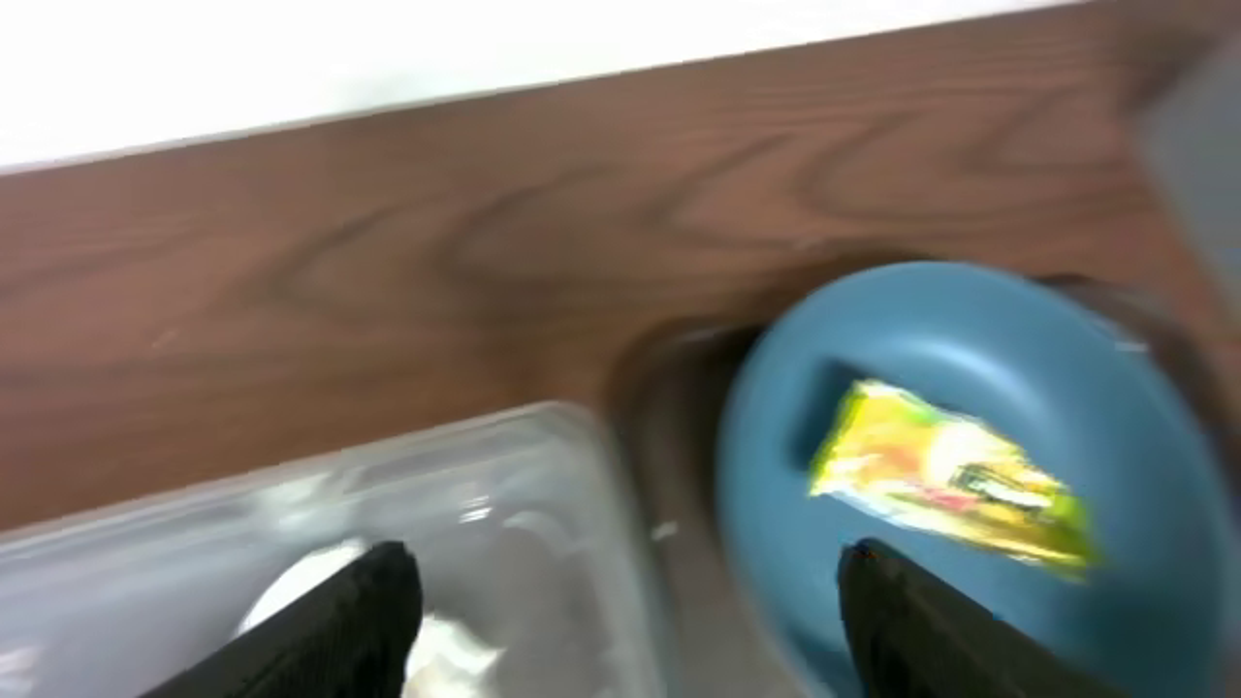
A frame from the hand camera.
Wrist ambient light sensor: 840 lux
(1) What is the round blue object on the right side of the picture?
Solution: It is a bowl.
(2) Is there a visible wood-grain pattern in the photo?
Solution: Yes, there is.
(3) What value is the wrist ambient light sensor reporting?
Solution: 840 lux
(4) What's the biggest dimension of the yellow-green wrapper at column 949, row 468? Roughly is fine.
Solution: Looks like 12 centimetres.
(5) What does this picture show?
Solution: A close view of a brown wood-grain surface with containers on it, some with items inside, and dark gripper tips at the bottom edge.
